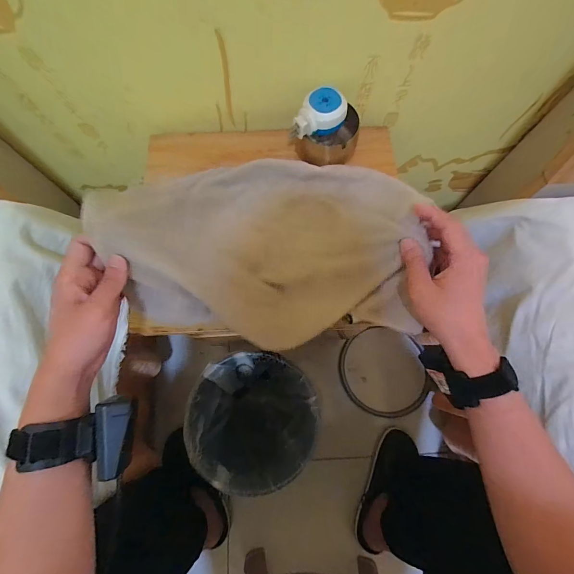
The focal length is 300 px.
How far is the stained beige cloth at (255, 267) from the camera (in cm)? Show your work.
Edges: (86, 239), (426, 200)
Real span ~ 42.3 cm
Apparent span = sqrt((426 - 86)**2 + (239 - 200)**2) = 342 px
Distance = focal length * real span / apparent span = 300 * 42.3 / 342 = 37.1 cm
